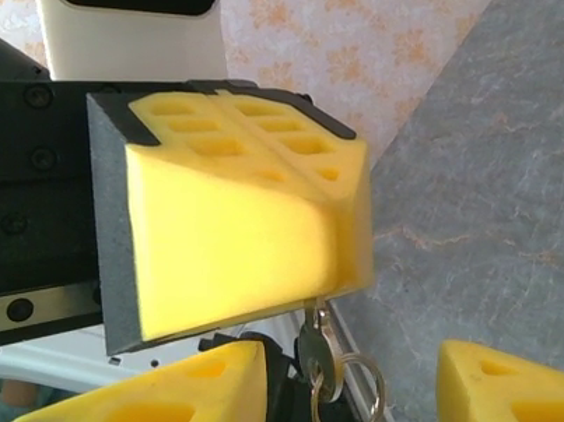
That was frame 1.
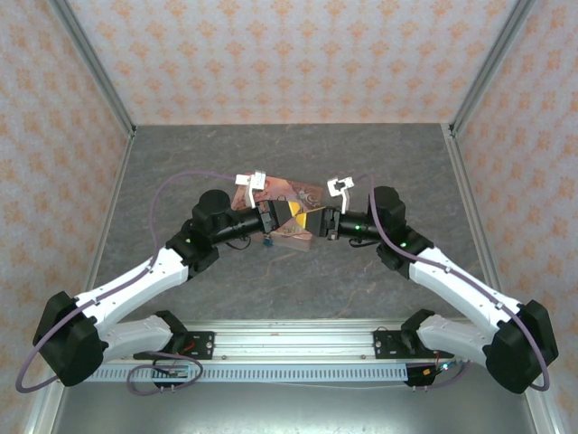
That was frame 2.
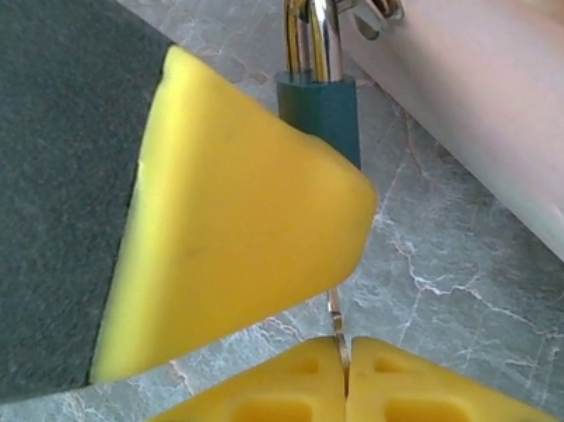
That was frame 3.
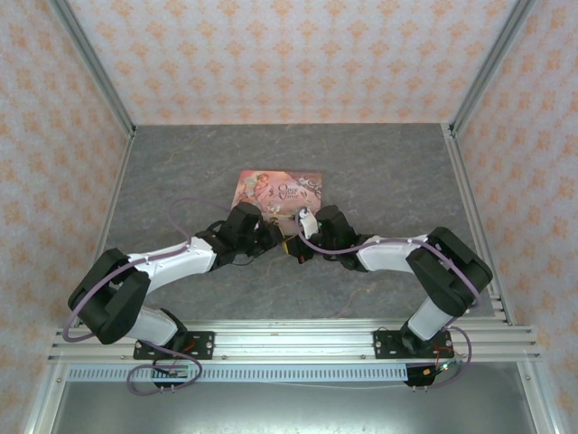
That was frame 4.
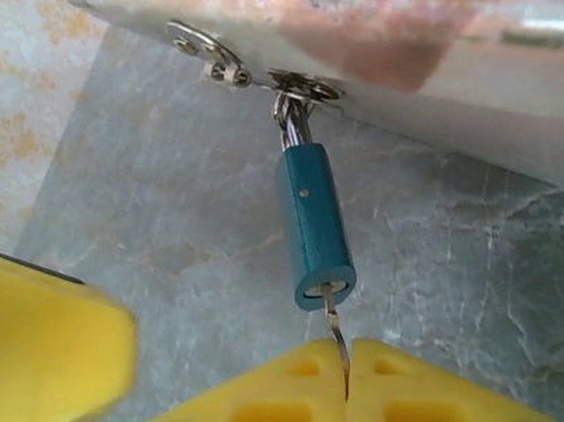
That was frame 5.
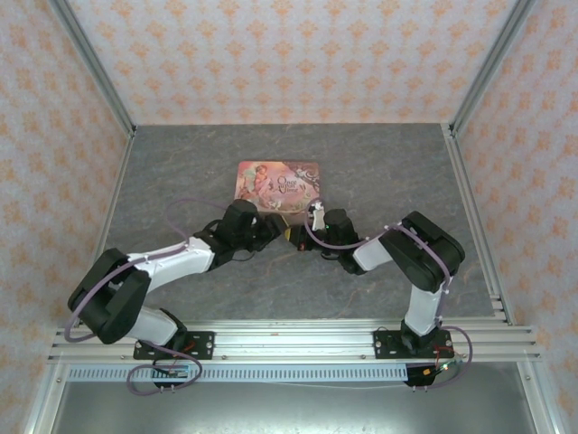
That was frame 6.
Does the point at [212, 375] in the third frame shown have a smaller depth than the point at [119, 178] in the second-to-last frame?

yes

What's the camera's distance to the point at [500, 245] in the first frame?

450 mm

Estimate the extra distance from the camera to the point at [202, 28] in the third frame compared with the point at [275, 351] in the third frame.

81 mm

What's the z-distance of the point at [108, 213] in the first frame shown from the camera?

113 mm

